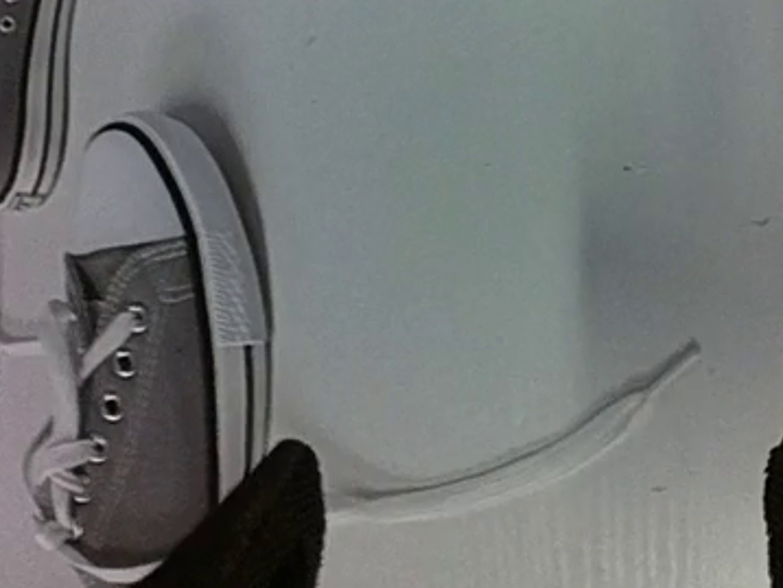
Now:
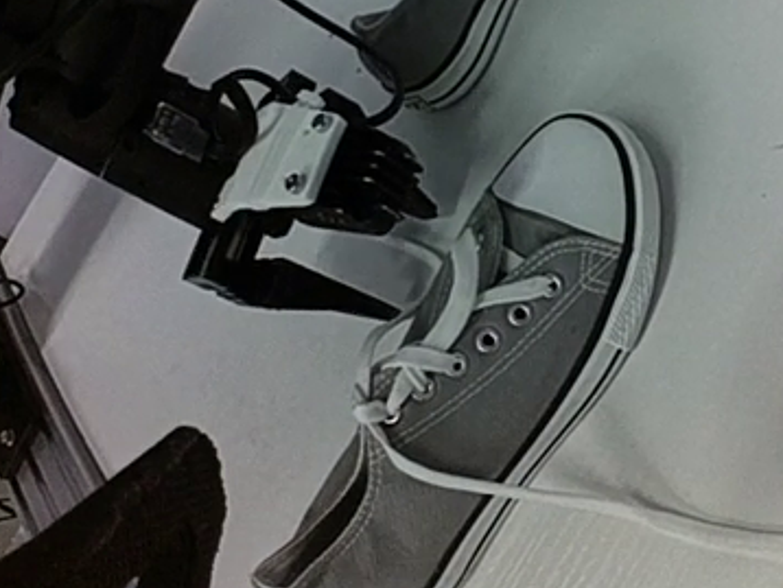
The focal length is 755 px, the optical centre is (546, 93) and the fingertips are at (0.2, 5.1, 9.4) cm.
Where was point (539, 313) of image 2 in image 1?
[140, 352]
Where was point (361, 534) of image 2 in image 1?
out of view
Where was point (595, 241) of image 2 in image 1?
[154, 248]
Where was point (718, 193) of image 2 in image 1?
[277, 123]
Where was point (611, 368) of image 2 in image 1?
[253, 370]
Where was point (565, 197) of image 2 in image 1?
[111, 220]
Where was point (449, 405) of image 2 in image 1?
[114, 491]
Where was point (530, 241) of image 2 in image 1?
[105, 282]
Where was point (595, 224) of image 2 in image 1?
[149, 229]
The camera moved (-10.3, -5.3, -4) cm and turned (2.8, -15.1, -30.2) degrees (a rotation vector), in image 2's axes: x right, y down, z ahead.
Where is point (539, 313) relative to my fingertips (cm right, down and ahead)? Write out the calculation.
Match in image 1: (140, 352)
Lens distortion: too large to triangulate
Estimated depth ~ 28.8 cm
Right of the camera ~ -0.3 cm
Down from the camera ~ 8.6 cm
Offset = (right, down, depth) - fingertips = (-0.3, 8.6, 28.8) - (0.2, 5.1, 9.4) = (-0.5, 3.5, 19.4) cm
Between the fingers? no
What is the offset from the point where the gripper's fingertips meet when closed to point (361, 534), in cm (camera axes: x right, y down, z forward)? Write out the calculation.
Match in image 1: out of view, so can't triangulate
Estimated depth ~ 25.2 cm
Right of the camera ~ -7.1 cm
Down from the camera ~ 17.1 cm
Offset = (right, down, depth) - fingertips = (-7.1, 17.1, 25.2) - (0.2, 5.1, 9.4) = (-7.3, 12.0, 15.8) cm
Between the fingers? no
